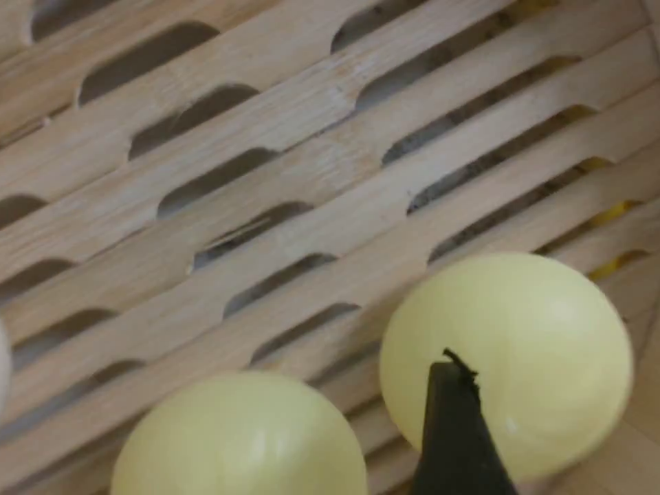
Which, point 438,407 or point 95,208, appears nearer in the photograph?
point 438,407

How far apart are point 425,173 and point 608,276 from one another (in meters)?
0.057

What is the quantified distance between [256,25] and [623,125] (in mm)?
92

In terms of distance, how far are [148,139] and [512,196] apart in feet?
0.289

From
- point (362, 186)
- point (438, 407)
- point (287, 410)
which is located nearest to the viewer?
point (438, 407)

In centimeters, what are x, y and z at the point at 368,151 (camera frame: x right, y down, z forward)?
(0.9, -2.3, 14.7)

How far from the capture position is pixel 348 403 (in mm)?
159

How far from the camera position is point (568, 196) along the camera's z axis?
0.157 m

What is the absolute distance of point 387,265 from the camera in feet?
0.507

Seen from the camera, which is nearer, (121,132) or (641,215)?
(121,132)

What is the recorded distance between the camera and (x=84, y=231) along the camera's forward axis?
0.139m

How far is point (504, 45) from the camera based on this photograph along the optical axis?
0.472 ft

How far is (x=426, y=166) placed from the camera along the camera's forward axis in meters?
0.150

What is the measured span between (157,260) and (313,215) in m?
0.038

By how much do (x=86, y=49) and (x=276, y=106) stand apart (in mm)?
41

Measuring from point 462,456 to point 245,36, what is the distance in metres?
0.100

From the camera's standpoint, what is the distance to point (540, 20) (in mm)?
144

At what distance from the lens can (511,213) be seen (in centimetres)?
15.8

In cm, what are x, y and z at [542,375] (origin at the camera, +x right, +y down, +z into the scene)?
(4.2, 2.6, 12.3)

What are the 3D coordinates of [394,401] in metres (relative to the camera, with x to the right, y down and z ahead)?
(0.014, 0.034, 0.137)

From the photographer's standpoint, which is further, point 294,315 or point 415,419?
point 294,315

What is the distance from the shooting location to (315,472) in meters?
0.124

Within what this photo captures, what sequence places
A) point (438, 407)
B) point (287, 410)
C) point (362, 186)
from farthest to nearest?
1. point (362, 186)
2. point (287, 410)
3. point (438, 407)
